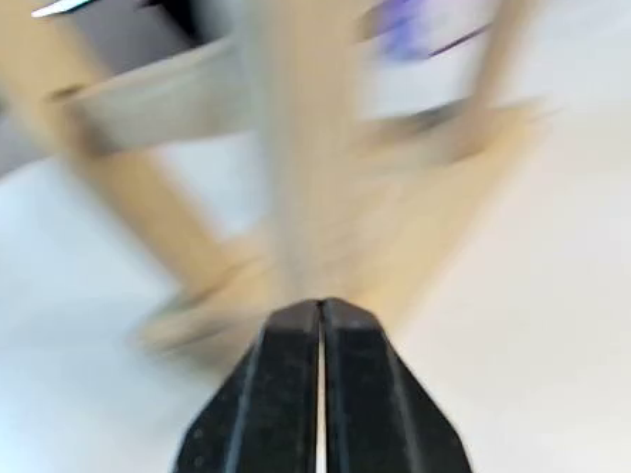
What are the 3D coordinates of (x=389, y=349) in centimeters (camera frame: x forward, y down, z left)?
(7.1, 1.9, -1.2)

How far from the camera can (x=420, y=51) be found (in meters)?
0.536

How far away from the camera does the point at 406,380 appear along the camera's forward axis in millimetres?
65

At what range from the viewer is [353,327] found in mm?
75

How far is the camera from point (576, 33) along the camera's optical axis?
452 millimetres

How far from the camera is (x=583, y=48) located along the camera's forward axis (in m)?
0.418

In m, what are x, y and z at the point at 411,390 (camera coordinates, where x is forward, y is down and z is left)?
(0.064, 0.024, -0.015)

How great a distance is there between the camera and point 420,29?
52.8 cm

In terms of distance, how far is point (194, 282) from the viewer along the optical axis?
224mm

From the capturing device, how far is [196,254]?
22.3cm

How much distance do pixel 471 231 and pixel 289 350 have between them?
206 mm

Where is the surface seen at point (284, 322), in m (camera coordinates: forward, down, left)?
(0.077, 0.016, 0.006)

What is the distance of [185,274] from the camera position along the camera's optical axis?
22.0 centimetres
